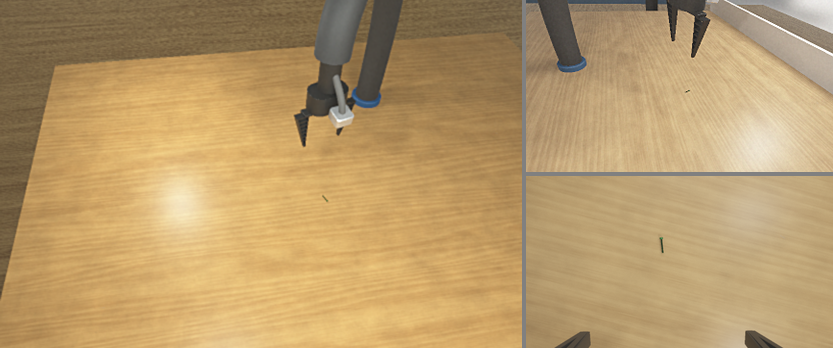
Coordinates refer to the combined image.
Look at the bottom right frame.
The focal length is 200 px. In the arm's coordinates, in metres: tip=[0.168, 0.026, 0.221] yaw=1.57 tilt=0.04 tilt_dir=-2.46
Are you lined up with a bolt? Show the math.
Bolt: pixel (661, 244)
Going straight down, the gripper lands at: (670, 279)
Offset right in the picture ~ -0.011 m
Offset up in the picture ~ 0.048 m
Picture right, in the arm's axes = (cos(yaw), sin(yaw)) = (cos(1.57), sin(1.57)) = (0.001, 1.000)
Picture up, in the arm's axes = (-sin(yaw), cos(yaw)) = (-1.000, 0.001)
Move = offset right * picture right + offset up * picture up = -0.011 * (0.001, 1.000) + 0.048 * (-1.000, 0.001) = (-0.048, -0.011) m
Goal = tip + move = (0.168, 0.026) + (-0.048, -0.011) = (0.120, 0.015) m
Distance to move = sqrt((-0.048)**2 + (-0.011)**2) = 0.049 m
Lined up (within 0.02 m)? 0.049 >= 0.02, so no
